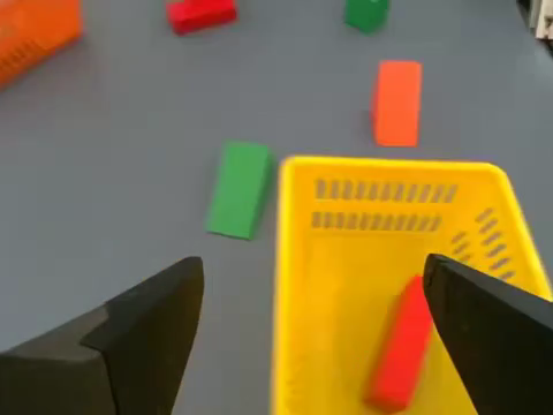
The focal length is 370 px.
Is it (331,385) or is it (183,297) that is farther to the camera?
(331,385)

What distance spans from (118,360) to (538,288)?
0.165m

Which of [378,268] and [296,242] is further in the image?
[378,268]

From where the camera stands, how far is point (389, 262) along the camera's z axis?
221 mm

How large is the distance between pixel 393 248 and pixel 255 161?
100 mm

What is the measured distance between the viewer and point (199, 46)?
33.5 centimetres

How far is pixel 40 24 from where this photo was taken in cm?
30.2

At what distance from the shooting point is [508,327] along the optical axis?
0.232ft

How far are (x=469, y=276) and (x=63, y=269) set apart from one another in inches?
8.53

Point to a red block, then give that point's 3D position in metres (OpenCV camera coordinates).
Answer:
(401, 345), at (0.060, 0.066, 0.177)

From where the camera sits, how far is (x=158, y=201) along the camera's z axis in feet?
0.804

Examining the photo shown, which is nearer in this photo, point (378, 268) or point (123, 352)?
point (123, 352)

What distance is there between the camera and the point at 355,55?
330 millimetres

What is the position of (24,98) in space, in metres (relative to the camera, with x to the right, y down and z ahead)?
(-0.200, -0.087, 0.297)

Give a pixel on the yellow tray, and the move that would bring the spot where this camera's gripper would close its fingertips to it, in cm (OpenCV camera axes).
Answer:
(310, 287), offset (0.8, 2.5, 10.2)

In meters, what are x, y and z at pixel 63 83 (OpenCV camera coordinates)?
(-0.175, -0.102, 0.307)

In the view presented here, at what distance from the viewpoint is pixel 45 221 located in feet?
0.775

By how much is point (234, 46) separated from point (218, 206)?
6.95 inches

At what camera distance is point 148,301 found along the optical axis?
0.075 meters
